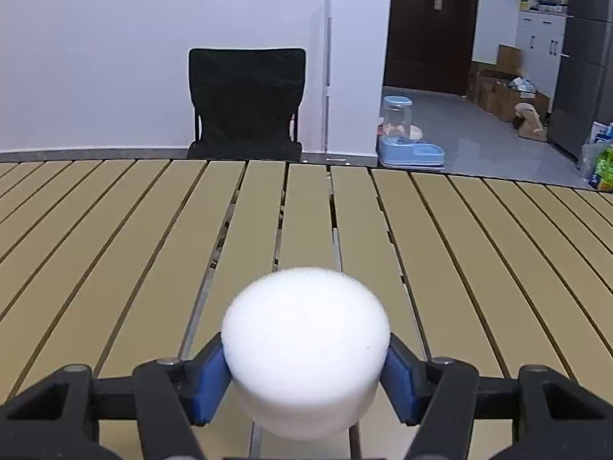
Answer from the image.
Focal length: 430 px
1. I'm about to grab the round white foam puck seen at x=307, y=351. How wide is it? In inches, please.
2.0
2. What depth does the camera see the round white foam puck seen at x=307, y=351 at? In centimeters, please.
11.7
